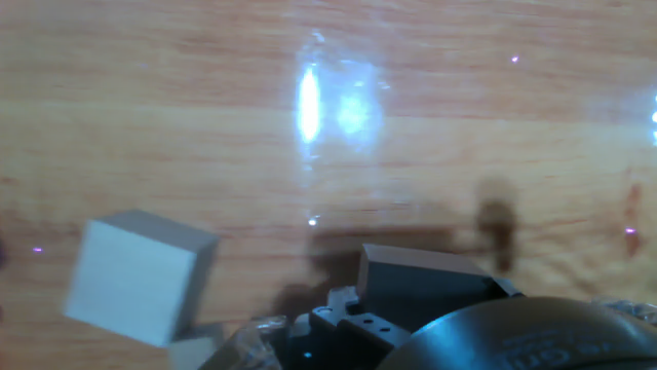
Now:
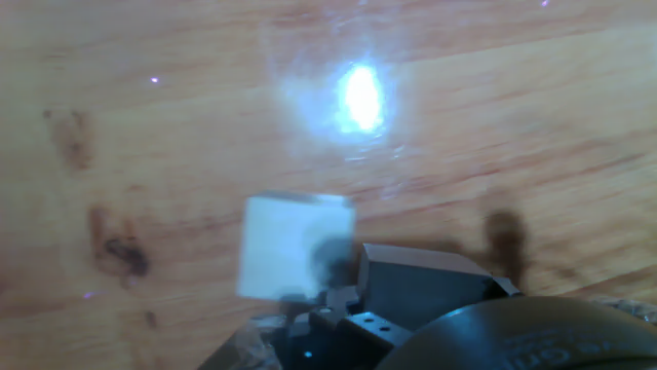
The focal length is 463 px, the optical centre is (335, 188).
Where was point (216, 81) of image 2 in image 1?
[107, 91]
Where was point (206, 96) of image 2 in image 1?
[95, 103]
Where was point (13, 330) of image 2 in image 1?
out of view
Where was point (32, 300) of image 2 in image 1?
out of view
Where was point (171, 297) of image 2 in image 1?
[24, 295]
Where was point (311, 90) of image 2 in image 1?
[201, 120]
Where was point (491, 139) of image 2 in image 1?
[367, 202]
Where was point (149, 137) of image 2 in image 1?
[31, 133]
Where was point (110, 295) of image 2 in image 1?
out of view
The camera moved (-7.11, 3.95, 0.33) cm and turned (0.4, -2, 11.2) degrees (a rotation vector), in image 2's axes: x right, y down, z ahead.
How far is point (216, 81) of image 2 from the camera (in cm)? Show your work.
Same point in image 1: (107, 91)
Lens distortion: small
Without the rotation = (107, 91) rotated by (-0.4, 2, -11.2) degrees = (113, 140)
Shift in x = 113 - 216 = -103 px
Pixels from centre = 113 - 335 = -222 px
Depth = (focal length * move right - pixels from centre * move ahead) / shift = (463 * (-7.11) - (-222) * 0.33) / (-103) = (-3291.93 - (-73.26)) / (-103) = -3218.67 / (-103) = 31.2 cm
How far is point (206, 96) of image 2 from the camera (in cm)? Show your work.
Same point in image 1: (95, 103)
Lens distortion: small
Without the rotation = (95, 103) rotated by (-0.4, 2, -11.2) degrees = (104, 154)
Shift in x = 104 - 206 = -102 px
Pixels from centre = 104 - 335 = -231 px
Depth = (focal length * move right - pixels from centre * move ahead) / shift = (463 * (-7.11) - (-231) * 0.33) / (-102) = (-3291.93 - (-76.23)) / (-102) = -3215.7 / (-102) = 31.5 cm
